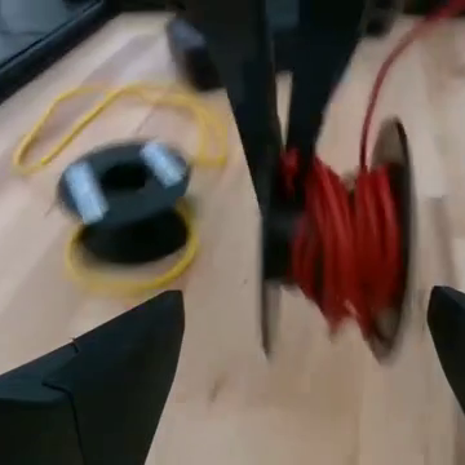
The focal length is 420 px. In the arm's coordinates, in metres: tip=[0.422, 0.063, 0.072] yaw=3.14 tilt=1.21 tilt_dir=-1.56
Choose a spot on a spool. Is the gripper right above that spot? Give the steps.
Spool: at (353, 246)
Where the gripper would land: (310, 309)
Error right in the image ≈ 0.011 m
Error up in the image ≈ 0.008 m
Image right, in the arm's axes = (cos(yaw), sin(yaw)) = (cos(3.14), sin(3.14)) = (-1.000, 0.002)
Image up, in the arm's axes = (-sin(yaw), cos(yaw)) = (-0.002, -1.000)
Move = error right · image right + error up · image up = 0.011 · (-1.000, 0.002) + 0.008 · (-0.002, -1.000) = (-0.011, -0.008) m
New position = tip + move = (0.422, 0.063) + (-0.011, -0.008) = (0.411, 0.055) m
Length of the move = √((-0.011)² + (-0.008)²) = 0.014 m
Lined up (within 0.02 m)? 0.014 < 0.02, so yes
